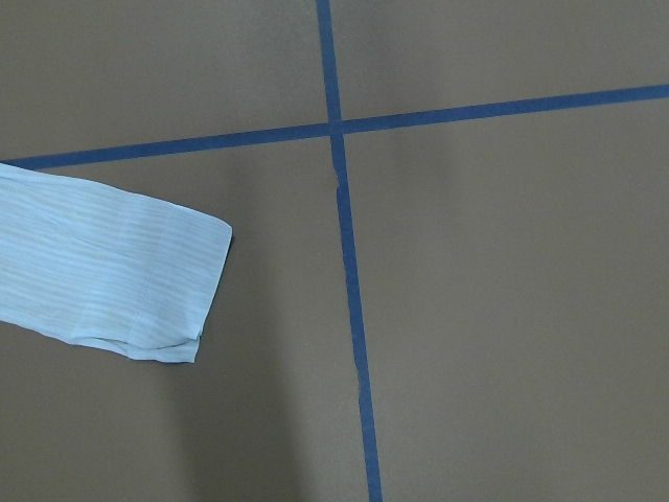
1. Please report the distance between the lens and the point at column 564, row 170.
36.5 centimeters.
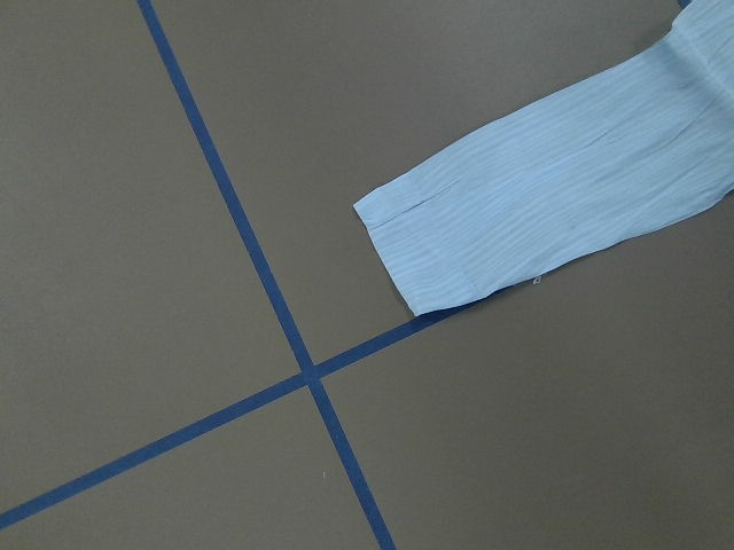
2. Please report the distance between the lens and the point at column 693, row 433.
38.4 centimeters.
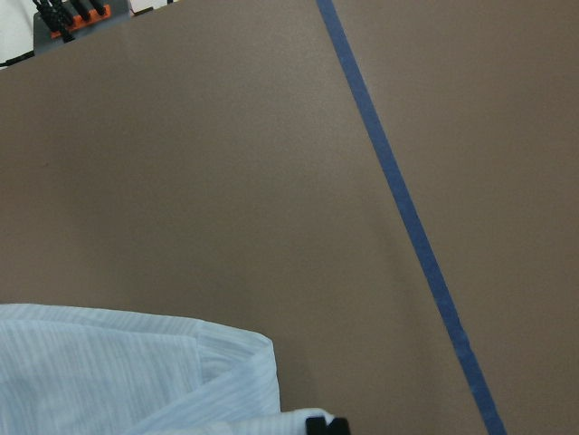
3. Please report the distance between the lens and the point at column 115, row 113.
28.7 centimeters.
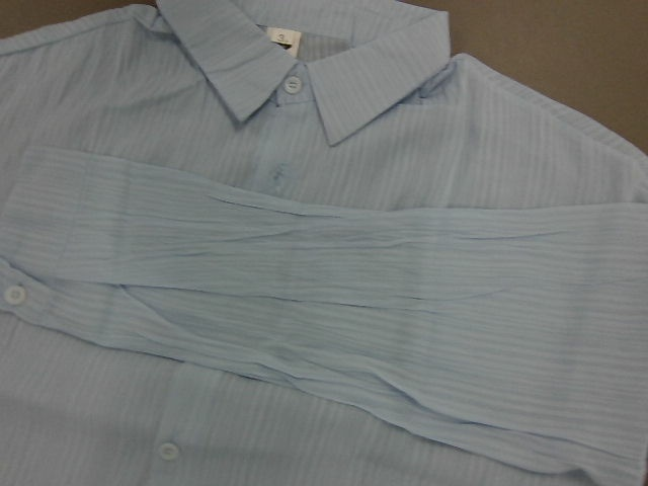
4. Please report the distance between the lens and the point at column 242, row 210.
31.6 centimeters.
